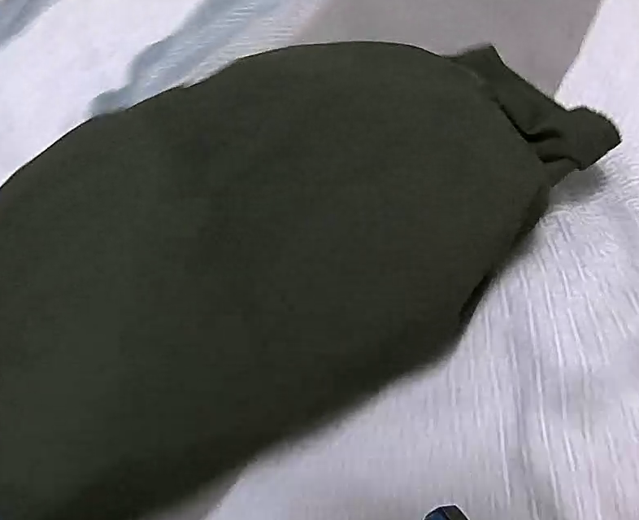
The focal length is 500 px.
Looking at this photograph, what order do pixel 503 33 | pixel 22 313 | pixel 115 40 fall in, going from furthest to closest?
pixel 115 40 → pixel 503 33 → pixel 22 313

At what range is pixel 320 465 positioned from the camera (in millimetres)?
166

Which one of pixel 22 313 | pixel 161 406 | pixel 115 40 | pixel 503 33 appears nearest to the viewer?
pixel 161 406

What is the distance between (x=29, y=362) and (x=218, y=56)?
0.728ft

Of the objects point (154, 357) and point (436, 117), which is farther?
point (436, 117)

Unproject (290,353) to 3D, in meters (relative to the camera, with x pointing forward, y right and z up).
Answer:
(0.148, -0.008, -0.028)

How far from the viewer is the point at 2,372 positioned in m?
0.161

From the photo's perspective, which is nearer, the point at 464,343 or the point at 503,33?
the point at 464,343

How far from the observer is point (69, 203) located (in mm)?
189

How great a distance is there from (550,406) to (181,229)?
141 mm

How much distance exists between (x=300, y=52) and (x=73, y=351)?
149 mm

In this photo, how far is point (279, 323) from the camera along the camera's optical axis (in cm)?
15.1

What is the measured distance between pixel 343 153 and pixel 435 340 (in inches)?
2.79

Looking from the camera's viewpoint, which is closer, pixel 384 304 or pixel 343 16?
pixel 384 304

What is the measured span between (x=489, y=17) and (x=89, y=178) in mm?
237

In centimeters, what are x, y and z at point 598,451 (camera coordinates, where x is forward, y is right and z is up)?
(14.5, 10.0, -5.8)

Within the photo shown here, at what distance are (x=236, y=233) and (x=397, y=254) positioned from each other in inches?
2.06

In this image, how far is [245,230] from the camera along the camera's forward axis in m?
0.163

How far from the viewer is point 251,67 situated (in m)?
0.196

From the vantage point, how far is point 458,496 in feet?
0.492

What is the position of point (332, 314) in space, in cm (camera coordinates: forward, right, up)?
(15.1, 0.4, -1.6)

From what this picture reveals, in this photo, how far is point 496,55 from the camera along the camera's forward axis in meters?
0.227

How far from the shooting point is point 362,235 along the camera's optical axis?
16.1 centimetres
